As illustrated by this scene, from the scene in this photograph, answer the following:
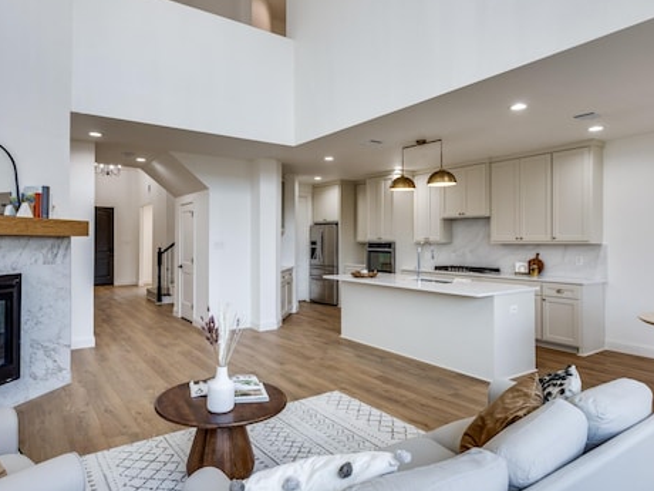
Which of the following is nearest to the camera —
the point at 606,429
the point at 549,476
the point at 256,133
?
the point at 549,476

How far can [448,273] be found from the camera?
7008 mm

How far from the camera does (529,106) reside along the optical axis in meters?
4.10

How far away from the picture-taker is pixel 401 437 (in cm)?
307

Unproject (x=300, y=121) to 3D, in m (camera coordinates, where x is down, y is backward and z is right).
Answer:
(-1.53, -5.43, -0.33)

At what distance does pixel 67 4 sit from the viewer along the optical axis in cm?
394

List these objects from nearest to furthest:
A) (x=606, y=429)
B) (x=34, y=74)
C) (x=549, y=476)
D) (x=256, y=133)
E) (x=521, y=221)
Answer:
1. (x=549, y=476)
2. (x=606, y=429)
3. (x=34, y=74)
4. (x=256, y=133)
5. (x=521, y=221)

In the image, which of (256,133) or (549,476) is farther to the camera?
(256,133)

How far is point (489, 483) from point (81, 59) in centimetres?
465

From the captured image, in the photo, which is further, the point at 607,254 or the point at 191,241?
the point at 191,241

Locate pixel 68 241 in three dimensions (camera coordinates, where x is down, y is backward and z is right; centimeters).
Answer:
(-4, -398, -240)

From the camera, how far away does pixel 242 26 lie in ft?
16.7

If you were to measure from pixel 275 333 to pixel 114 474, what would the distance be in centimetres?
381

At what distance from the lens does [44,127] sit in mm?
3794

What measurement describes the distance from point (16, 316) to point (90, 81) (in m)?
2.26

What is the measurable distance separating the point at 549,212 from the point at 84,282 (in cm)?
599

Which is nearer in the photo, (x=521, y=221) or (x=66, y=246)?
(x=66, y=246)

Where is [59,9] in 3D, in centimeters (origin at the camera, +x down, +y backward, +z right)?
(-217, -389, -246)

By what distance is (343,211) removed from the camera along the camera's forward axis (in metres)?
9.00

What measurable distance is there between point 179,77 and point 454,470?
15.2 feet

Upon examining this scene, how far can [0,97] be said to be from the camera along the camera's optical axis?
351cm

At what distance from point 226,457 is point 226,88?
401 cm

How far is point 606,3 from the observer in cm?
272
